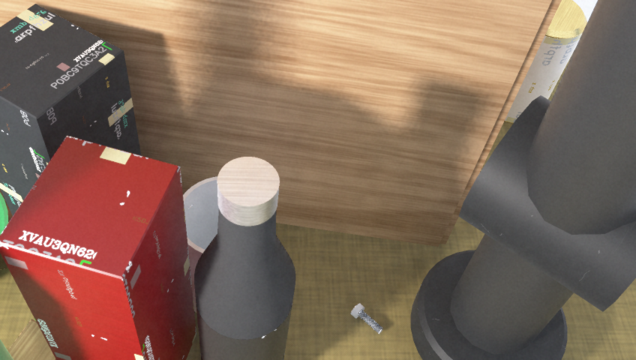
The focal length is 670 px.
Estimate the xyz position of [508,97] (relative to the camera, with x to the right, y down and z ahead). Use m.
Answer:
(0.127, -0.055, 0.446)

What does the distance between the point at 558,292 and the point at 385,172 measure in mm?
158

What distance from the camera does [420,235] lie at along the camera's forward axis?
0.58m

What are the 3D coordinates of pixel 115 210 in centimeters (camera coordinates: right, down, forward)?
(-10.0, 1.5, 33.1)

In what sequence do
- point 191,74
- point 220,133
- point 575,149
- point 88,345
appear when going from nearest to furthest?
point 575,149 < point 88,345 < point 191,74 < point 220,133

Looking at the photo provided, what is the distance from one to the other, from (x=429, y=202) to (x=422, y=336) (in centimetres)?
10.6

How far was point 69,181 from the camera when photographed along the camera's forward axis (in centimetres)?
33.8

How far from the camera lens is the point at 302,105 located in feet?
1.54

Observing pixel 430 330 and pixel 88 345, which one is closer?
pixel 88 345

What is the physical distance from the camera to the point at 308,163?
518 millimetres

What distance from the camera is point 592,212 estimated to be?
0.33m

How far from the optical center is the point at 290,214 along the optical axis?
57.5 cm

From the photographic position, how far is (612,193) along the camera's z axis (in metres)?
0.31

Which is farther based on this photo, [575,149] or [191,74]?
[191,74]

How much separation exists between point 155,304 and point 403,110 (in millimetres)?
209

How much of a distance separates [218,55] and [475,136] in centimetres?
18.7

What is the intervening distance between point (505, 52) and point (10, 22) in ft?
1.00

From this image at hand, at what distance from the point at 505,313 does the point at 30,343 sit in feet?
1.07

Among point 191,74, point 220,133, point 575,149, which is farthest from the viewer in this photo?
point 220,133

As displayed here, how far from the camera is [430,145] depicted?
19.14 inches

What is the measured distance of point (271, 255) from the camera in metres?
0.36

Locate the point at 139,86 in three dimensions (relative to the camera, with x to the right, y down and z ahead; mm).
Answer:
(-126, -66, 471)

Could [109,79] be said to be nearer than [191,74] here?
Yes
